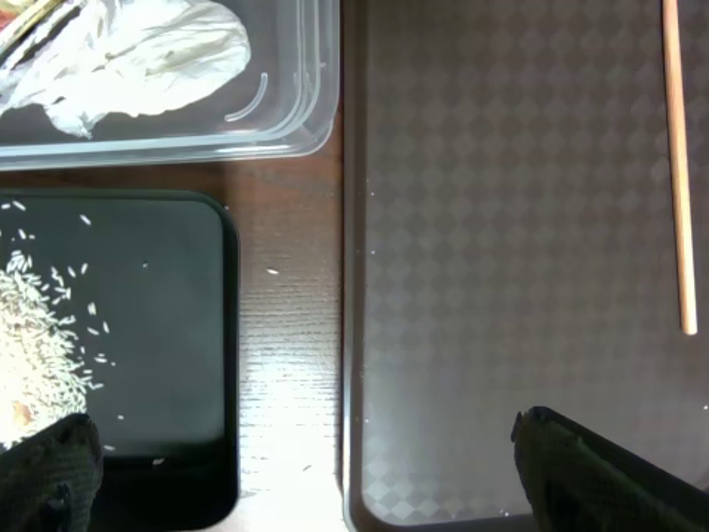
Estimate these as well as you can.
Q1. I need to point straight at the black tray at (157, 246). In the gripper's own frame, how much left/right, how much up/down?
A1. 3.1 in left, then 1.3 in down

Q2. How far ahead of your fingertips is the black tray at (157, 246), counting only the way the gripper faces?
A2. 6.6 in

